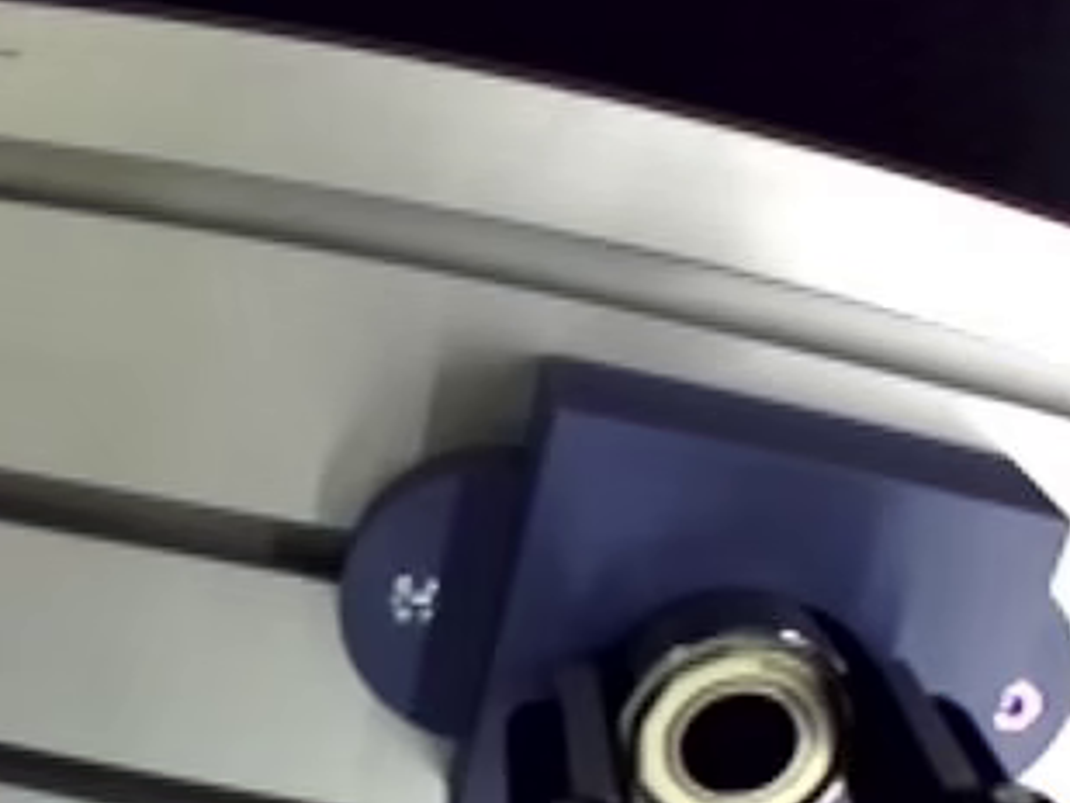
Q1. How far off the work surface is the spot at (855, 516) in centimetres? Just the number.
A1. 2.5

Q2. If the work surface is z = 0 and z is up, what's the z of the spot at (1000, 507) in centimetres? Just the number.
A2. 2.4

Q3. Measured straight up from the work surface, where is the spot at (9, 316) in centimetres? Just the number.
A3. 0.0

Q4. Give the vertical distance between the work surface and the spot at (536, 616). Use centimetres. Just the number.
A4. 2.6

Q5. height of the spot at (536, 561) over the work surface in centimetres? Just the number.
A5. 2.6

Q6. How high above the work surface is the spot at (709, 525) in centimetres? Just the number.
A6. 2.5

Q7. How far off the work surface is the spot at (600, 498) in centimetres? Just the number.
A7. 2.6

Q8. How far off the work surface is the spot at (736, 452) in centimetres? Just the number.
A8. 2.4

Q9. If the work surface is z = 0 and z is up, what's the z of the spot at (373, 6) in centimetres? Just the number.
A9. 0.0

